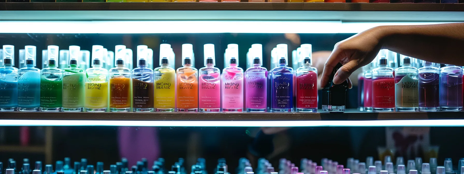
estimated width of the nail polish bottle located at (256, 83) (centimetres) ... 4
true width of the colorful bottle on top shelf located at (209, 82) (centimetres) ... 4
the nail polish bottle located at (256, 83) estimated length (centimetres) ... 12
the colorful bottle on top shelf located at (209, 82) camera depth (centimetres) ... 70
